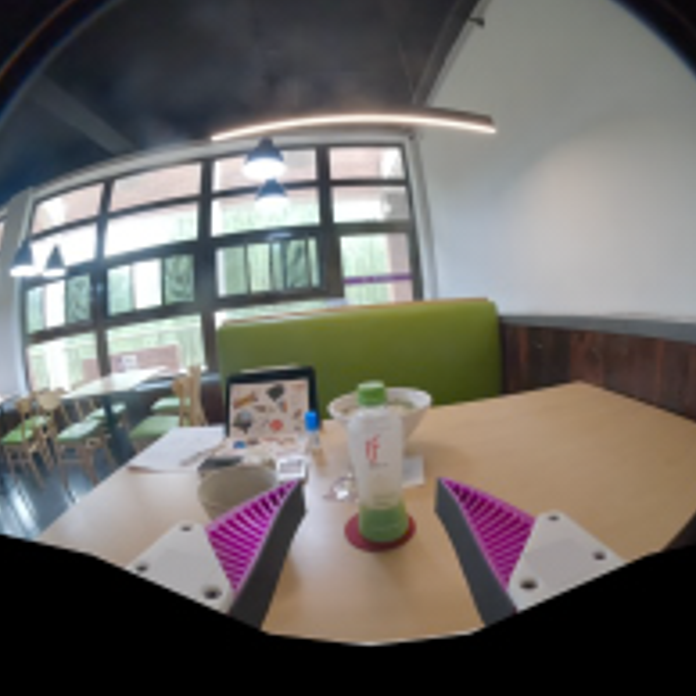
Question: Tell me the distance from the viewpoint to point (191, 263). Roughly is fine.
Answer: That's 3.2m.

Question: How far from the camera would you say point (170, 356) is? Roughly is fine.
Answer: About 3.2m.

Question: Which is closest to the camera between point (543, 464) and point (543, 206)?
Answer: Point (543, 464) is nearer.

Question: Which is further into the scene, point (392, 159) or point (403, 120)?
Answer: Point (392, 159), I'd say.

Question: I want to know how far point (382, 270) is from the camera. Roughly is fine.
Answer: Estimated at 3.8m.

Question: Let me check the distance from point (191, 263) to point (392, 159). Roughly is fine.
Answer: About 2.9m, straight-line.

